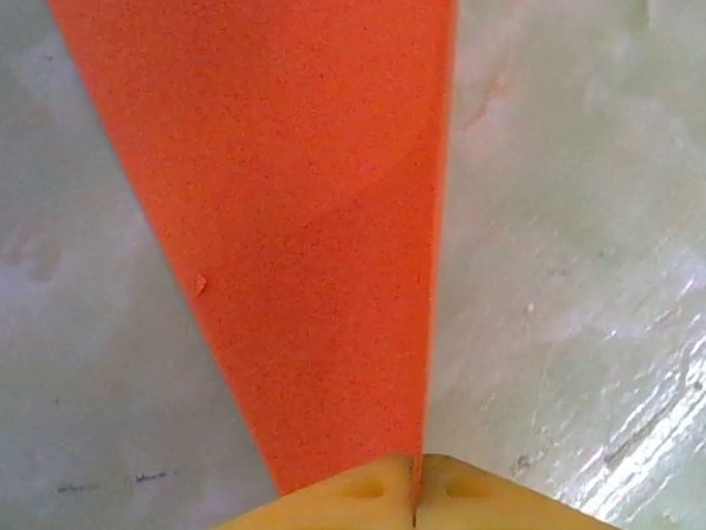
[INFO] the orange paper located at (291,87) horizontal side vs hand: left
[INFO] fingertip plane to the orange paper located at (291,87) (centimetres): 4.4
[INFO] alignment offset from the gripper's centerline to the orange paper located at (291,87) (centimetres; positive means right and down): (-2.2, -4.0)
